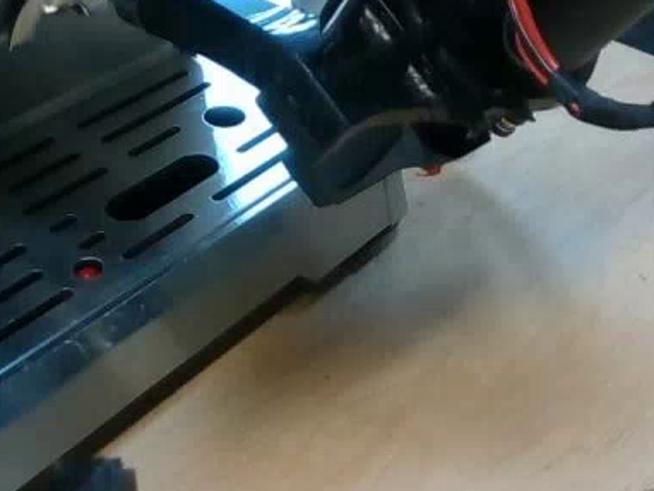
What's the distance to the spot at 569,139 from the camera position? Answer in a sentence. Along the camera's viewing axis, the spot at 569,139 is 58.7 centimeters out.
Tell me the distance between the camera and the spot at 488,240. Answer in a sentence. The range from the camera to the spot at 488,240 is 51.1 centimeters.
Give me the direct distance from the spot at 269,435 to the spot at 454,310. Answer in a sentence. The spot at 454,310 lies at a distance from the spot at 269,435 of about 11.1 centimeters.
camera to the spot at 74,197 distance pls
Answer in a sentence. The spot at 74,197 lies at roughly 42.6 centimeters from the camera.
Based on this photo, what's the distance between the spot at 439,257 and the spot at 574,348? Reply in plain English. Straight-line distance, the spot at 439,257 to the spot at 574,348: 8.2 centimeters.
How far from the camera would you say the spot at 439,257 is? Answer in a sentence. Looking through the camera, the spot at 439,257 is about 49.9 centimeters away.
